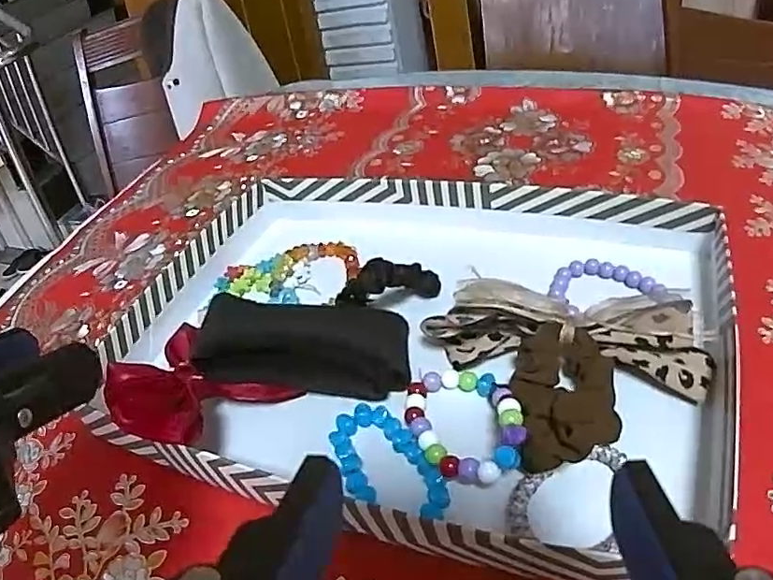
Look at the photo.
Q1. What's the grasp width for the brown scrunchie @ (566, 423)? (Unit: millimeters) Roughly is fine. Digits only.
A1. 42

Q2. how far away is the black scrunchie @ (379, 275) from the camera in this shot
(Unit: millimeters) Roughly is fine. Digits only.
A2. 326

Q3. Kindly provide the distance between the black scrunchie @ (379, 275) and the striped tray @ (587, 566). (Unit: millimeters) Roughly is fine. Digits only.
A3. 205

